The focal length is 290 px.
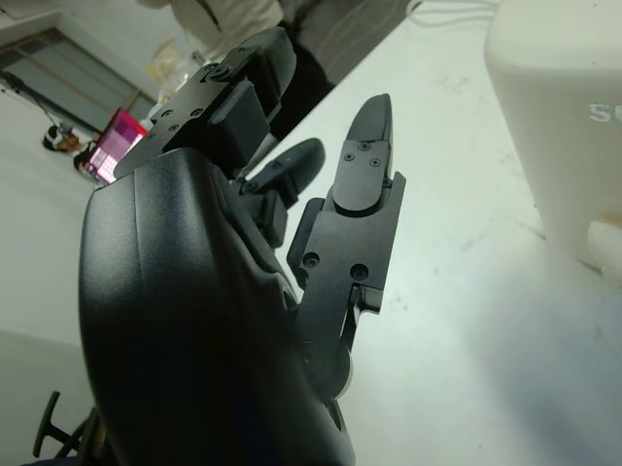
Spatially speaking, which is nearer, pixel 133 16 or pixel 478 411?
pixel 478 411

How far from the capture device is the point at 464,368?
19.3cm

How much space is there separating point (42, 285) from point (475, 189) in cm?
204.0

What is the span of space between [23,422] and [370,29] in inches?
112.53

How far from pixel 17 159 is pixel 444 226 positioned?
2.57m

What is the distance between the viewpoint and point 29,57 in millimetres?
2590

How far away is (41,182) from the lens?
1868mm

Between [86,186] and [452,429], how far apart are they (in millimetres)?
2568

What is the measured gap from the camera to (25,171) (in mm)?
1832

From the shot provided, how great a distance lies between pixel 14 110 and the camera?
2.01m

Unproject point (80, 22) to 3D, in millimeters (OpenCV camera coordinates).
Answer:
(-2314, -2103, 2917)

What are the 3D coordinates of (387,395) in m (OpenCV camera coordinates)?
(0.063, 0.129, 0.218)

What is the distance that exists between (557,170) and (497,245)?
0.12 metres

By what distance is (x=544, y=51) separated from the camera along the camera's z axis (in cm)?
8.7

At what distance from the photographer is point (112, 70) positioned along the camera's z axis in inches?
128.04

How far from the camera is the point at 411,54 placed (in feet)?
1.32

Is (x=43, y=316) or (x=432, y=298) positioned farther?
(x=43, y=316)

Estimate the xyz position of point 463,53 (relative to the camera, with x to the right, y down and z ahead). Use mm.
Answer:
(186, -200, 335)

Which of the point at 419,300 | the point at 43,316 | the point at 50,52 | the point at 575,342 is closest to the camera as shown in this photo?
the point at 575,342

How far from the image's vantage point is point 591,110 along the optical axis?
0.08 meters

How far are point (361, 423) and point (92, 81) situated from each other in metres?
3.93

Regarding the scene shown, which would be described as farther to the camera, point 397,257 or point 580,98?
point 397,257

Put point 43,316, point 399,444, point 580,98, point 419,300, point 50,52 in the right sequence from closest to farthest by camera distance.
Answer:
point 580,98 < point 399,444 < point 419,300 < point 43,316 < point 50,52
